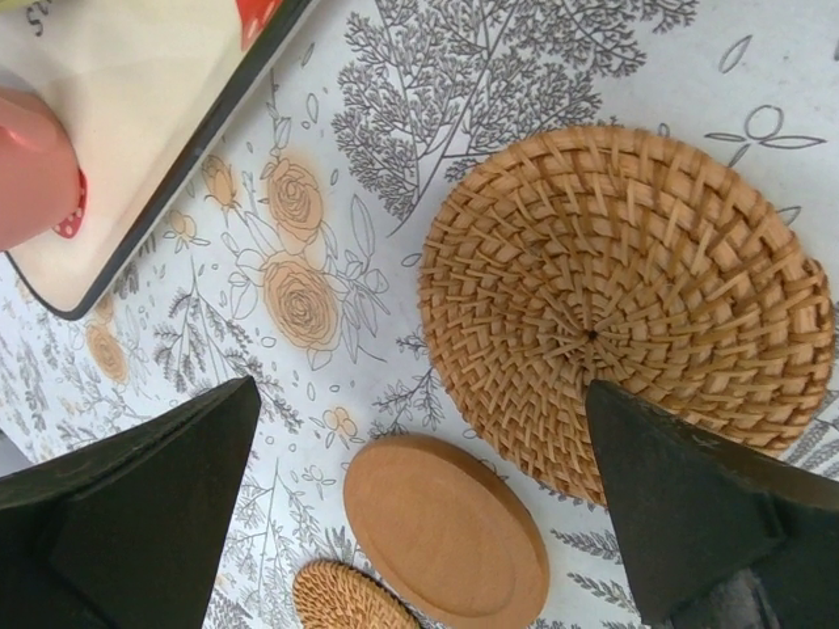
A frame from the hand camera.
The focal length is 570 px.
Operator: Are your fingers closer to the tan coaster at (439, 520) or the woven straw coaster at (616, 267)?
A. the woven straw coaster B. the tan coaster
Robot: A.
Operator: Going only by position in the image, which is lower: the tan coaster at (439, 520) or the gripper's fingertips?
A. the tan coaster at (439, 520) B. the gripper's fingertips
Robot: A.
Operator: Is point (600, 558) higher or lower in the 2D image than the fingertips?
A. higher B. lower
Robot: B.
